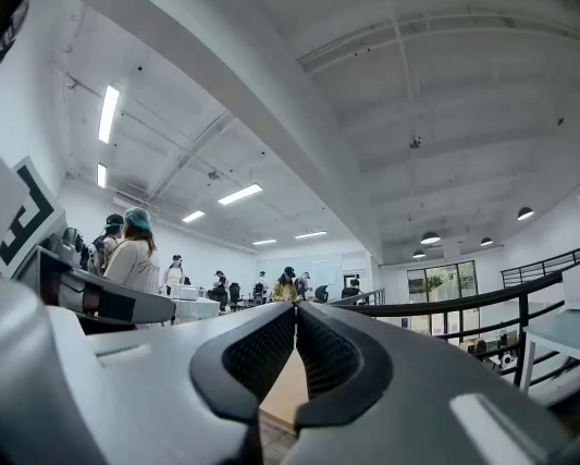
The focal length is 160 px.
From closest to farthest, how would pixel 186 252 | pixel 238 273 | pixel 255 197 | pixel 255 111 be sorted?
pixel 255 111
pixel 255 197
pixel 186 252
pixel 238 273

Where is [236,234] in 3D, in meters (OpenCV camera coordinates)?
(-2.312, 0.103, 6.974)

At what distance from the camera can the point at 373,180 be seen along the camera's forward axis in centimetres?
368.5

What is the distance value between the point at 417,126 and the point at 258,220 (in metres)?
5.76

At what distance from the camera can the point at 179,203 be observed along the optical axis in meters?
5.20

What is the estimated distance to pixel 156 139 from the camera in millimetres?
2466

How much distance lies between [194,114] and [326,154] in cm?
221.6

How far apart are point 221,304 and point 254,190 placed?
272.6 cm

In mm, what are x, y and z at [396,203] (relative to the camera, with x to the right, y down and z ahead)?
(3251, -881, 4391)

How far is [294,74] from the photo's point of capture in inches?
53.16

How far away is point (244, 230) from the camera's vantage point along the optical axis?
7261 millimetres

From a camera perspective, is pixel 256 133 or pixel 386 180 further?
pixel 386 180

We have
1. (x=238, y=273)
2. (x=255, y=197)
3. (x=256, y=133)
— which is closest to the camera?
(x=256, y=133)

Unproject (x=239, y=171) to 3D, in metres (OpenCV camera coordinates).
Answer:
(-1.216, -1.456, 3.732)

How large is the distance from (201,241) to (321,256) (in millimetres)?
4714

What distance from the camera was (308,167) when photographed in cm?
140.7

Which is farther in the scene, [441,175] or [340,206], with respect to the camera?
[441,175]

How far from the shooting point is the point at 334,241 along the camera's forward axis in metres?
6.21

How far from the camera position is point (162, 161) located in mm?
3053

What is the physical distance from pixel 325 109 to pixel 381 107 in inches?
36.71

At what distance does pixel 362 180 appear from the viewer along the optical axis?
3.72 meters

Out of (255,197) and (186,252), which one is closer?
(255,197)

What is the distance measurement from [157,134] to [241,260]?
18.551 ft
